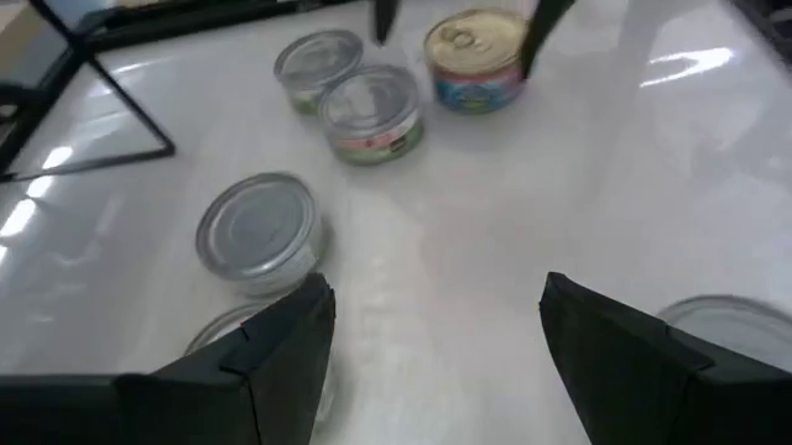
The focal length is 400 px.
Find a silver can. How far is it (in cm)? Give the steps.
Location: (260, 235)
Edge pixels: (222, 277), (308, 190)
Size in the image = √((308 − 222)² + (277 − 190)²) = 122 px
Physical size ≈ 7.9 cm
Distance from the camera = focal length × physical size ÷ size in the image = 400 × 7.9 ÷ 122 = 25.9 cm
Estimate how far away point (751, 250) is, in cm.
23.3
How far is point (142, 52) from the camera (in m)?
0.50
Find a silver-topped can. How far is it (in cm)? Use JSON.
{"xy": [323, 55], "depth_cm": 36.4}
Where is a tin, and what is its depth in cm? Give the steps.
Location: (369, 110)
Edge pixels: (325, 127), (418, 103)
Size in the image = √((418 − 325)² + (127 − 103)²) = 96 px
Physical size ≈ 7.5 cm
Distance from the camera = focal length × physical size ÷ size in the image = 400 × 7.5 ÷ 96 = 31.2 cm
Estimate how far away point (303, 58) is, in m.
0.37
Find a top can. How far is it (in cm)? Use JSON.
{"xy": [474, 41], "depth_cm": 32.1}
